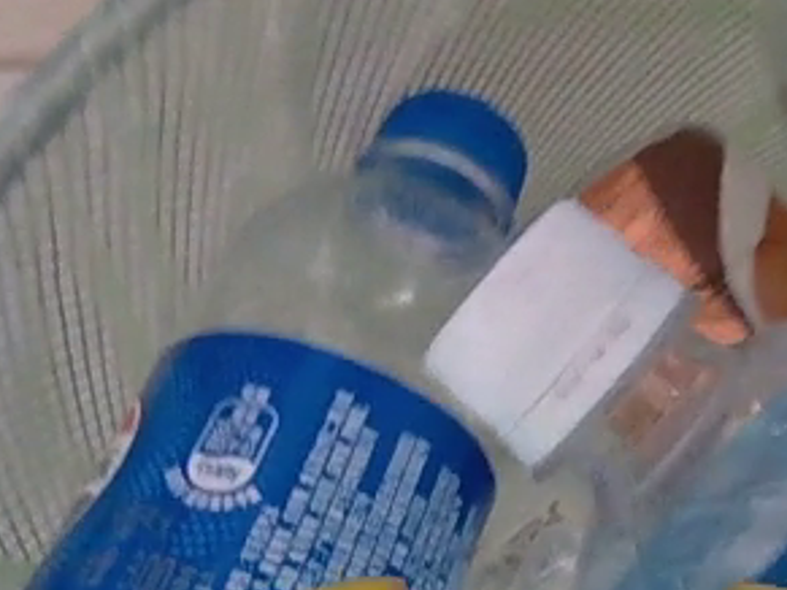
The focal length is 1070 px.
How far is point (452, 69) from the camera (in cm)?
18.8
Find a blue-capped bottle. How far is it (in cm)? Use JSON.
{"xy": [293, 461], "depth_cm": 13.3}
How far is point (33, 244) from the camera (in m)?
0.145
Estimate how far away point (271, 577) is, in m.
0.126
